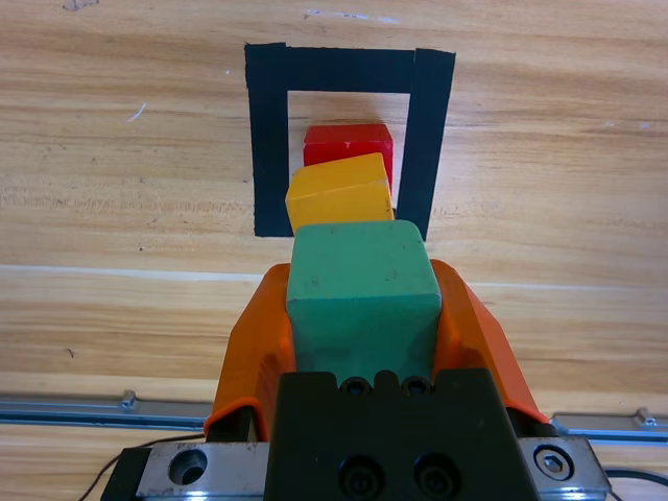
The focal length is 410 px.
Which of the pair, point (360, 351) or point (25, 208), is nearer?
point (360, 351)

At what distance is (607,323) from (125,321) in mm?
325

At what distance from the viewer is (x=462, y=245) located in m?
0.247

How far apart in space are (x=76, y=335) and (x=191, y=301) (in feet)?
0.297

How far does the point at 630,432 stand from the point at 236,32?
375mm

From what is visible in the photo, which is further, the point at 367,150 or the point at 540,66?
the point at 540,66

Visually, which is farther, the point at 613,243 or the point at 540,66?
the point at 613,243

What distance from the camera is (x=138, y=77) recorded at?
0.205 meters

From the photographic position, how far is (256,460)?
0.243ft

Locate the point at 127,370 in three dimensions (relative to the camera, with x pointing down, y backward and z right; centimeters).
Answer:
(8.5, -29.7, -15.0)

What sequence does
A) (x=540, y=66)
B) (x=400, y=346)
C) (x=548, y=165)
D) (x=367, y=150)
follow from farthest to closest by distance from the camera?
(x=548, y=165)
(x=540, y=66)
(x=367, y=150)
(x=400, y=346)

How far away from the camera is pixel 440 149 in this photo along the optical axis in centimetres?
22.0

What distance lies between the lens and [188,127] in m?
0.216

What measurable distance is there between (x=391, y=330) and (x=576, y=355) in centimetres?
23.8

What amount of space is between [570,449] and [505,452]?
0.73 inches

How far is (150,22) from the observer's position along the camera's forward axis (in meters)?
0.193

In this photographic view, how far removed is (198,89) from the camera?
20.7 centimetres

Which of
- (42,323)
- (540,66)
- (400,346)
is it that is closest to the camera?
(400,346)

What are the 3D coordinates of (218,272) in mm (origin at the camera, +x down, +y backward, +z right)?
(12, -258, -72)

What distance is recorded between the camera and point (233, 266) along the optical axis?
0.256m

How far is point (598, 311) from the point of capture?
10.58 inches

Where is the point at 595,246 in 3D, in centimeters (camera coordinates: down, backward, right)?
(-0.4, -24.6, 15.9)

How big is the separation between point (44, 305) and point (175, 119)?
0.162 metres
